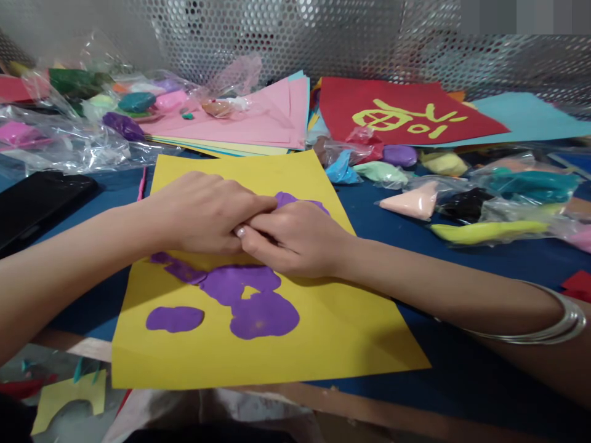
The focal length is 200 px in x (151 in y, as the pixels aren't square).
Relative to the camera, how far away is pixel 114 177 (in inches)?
7.85

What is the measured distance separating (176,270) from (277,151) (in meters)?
0.249

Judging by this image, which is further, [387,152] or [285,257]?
[387,152]

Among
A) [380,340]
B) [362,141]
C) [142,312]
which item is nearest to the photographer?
[142,312]

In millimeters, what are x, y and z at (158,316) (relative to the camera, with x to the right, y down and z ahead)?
(-99, 94, 122)

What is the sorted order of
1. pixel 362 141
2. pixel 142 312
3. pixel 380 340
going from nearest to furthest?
pixel 142 312 < pixel 380 340 < pixel 362 141

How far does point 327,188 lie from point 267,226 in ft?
0.443

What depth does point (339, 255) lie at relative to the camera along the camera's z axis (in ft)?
0.501

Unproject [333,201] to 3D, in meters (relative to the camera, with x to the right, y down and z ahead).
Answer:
(0.040, -0.030, 0.242)

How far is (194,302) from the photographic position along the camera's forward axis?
135 mm

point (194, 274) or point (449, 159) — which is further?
point (449, 159)

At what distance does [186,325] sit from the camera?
12.4cm

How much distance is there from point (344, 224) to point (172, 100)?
0.413 meters

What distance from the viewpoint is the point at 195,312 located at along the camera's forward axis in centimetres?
13.1

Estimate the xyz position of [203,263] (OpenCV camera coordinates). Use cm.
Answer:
(-7.9, 5.0, 15.7)

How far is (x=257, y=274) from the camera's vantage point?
165 millimetres

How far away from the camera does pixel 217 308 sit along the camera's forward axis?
13.8 cm

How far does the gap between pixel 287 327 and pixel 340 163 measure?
24.1cm

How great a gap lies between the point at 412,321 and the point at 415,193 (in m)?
0.164

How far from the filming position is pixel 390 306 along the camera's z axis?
18.1cm

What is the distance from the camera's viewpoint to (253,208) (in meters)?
0.139

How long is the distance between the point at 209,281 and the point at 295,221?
9.6 cm
